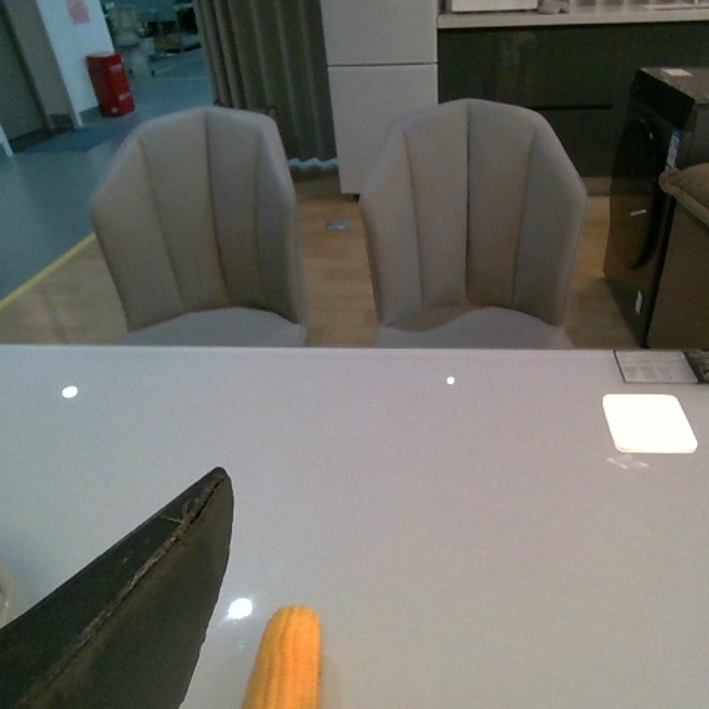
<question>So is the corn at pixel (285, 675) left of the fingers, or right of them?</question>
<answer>Going by the photo, left.</answer>
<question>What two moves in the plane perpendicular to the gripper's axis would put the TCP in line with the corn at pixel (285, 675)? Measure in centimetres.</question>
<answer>It's 9.7 cm left and 28.8 cm down.</answer>
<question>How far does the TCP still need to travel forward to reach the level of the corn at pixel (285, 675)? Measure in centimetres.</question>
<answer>I'd say 14.4 cm.</answer>
